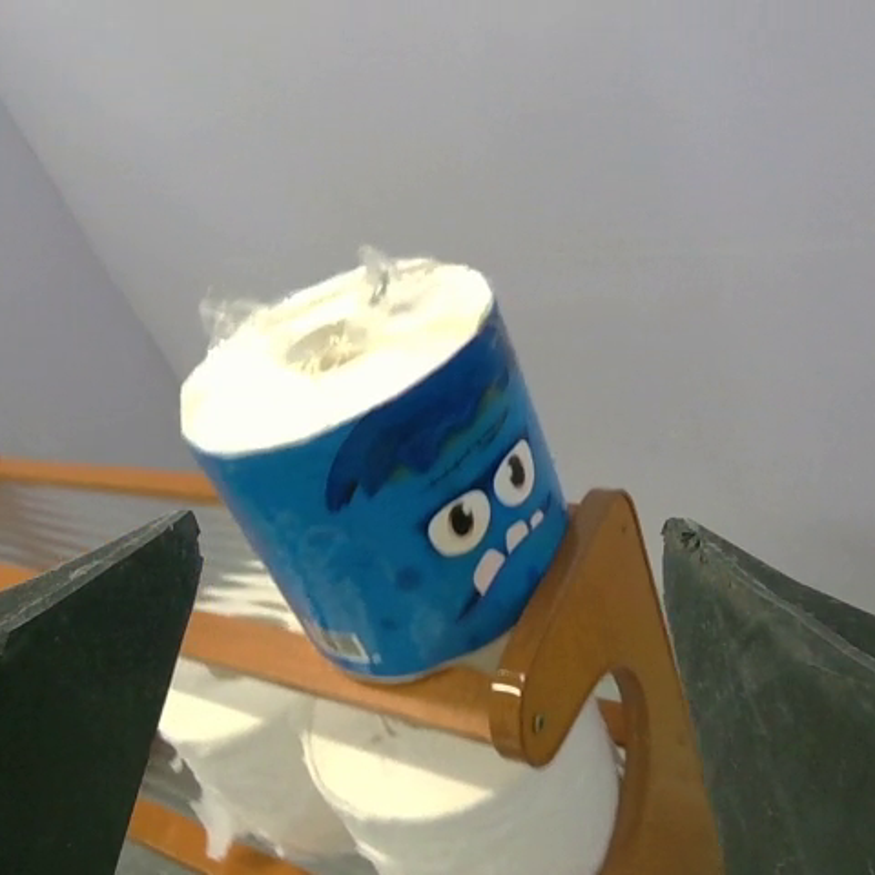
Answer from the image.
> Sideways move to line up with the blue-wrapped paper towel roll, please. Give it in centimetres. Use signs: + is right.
-1.9
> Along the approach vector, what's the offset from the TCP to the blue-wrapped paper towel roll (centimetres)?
5.5
